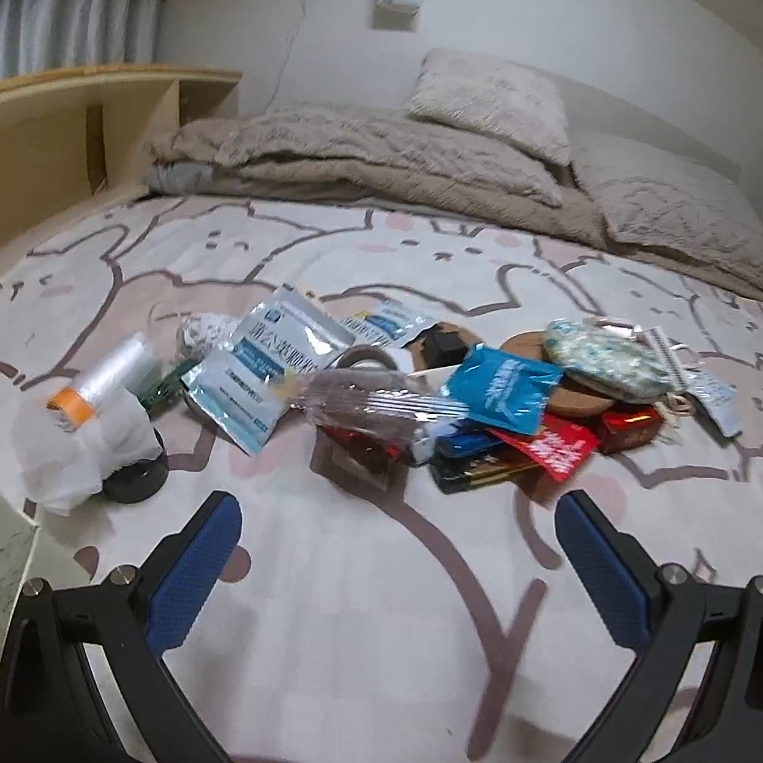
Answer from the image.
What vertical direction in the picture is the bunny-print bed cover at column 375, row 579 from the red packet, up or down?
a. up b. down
b

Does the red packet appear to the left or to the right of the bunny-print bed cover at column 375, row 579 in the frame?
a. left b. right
b

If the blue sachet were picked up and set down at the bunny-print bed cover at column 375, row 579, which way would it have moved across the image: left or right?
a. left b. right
a

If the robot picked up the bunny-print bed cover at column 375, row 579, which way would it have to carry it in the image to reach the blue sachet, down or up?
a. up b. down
a

